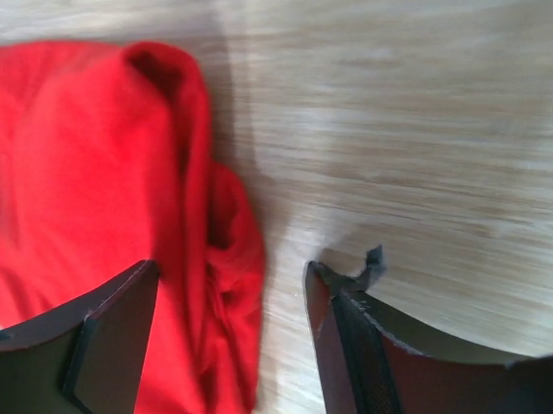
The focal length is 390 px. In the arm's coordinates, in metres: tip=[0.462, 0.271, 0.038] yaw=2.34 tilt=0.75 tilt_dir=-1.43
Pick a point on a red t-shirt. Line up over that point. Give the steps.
Red t-shirt: pixel (67, 185)
Where the gripper would land: (236, 266)
Error right in the image ≈ -0.082 m
Error up in the image ≈ 0.020 m
Image right, in the arm's axes = (cos(yaw), sin(yaw)) = (cos(2.34), sin(2.34)) = (-0.696, 0.718)
Image up, in the arm's axes = (-sin(yaw), cos(yaw)) = (-0.718, -0.696)
Move = error right × image right + error up × image up = -0.082 × (-0.696, 0.718) + 0.020 × (-0.718, -0.696) = (0.043, -0.073) m
Goal = tip + move = (0.462, 0.271) + (0.043, -0.073) = (0.505, 0.198) m
Length of the move = √(0.043² + (-0.073)²) = 0.085 m
Lined up already (within 0.02 m)? 0.085 ≥ 0.02, so no
